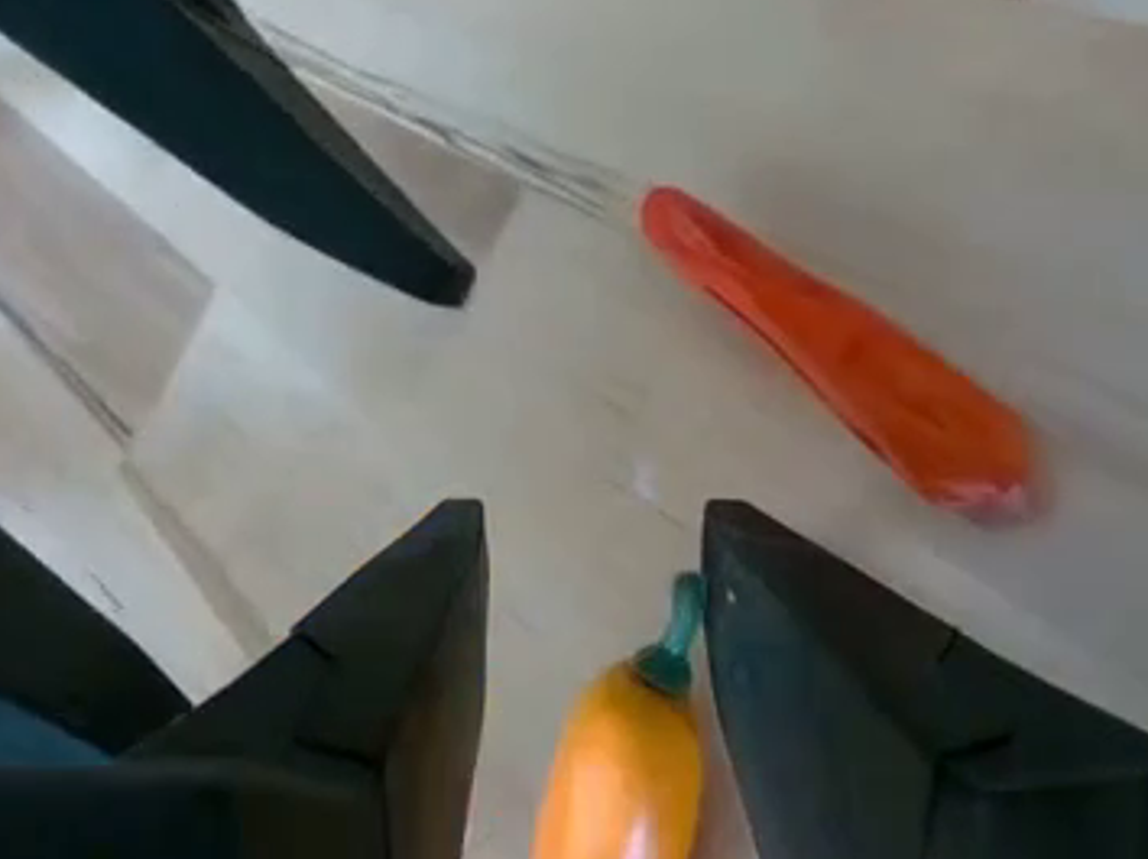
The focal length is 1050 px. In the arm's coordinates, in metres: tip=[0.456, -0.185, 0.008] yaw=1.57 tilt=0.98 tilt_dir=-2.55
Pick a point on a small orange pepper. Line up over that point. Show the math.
Small orange pepper: pixel (621, 792)
Going straight down, the gripper lands at: (679, 577)
Gap right in the image ≈ -0.004 m
Gap up in the image ≈ -0.023 m
Image right, in the arm's axes = (cos(yaw), sin(yaw)) = (cos(1.57), sin(1.57)) = (0.001, 1.000)
Image up, in the arm's axes = (-sin(yaw), cos(yaw)) = (-1.000, 0.001)
Move = gap right × image right + gap up × image up = -0.004 × (0.001, 1.000) + (-0.023) × (-1.000, 0.001) = (0.023, -0.004) m
New position = tip + move = (0.456, -0.185) + (0.023, -0.004) = (0.479, -0.189) m
Distance to move = √(0.023² + (-0.004)²) = 0.023 m
Lined up before the move (within 0.02 m)? 0.023 ≥ 0.02, so no
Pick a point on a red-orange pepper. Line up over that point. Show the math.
Red-orange pepper: pixel (844, 361)
Going straight down, the gripper lands at: (679, 577)
Gap right in the image ≈ 0.025 m
Gap up in the image ≈ 0.017 m
Image right, in the arm's axes = (cos(yaw), sin(yaw)) = (cos(1.57), sin(1.57)) = (0.001, 1.000)
Image up, in the arm's axes = (-sin(yaw), cos(yaw)) = (-1.000, 0.001)
Move = gap right × image right + gap up × image up = 0.025 × (0.001, 1.000) + 0.017 × (-1.000, 0.001) = (-0.017, 0.025) m
New position = tip + move = (0.456, -0.185) + (-0.017, 0.025) = (0.439, -0.160) m
Distance to move = √((-0.017)² + 0.025²) = 0.030 m
Lined up before the move (within 0.02 m)? 0.030 ≥ 0.02, so no
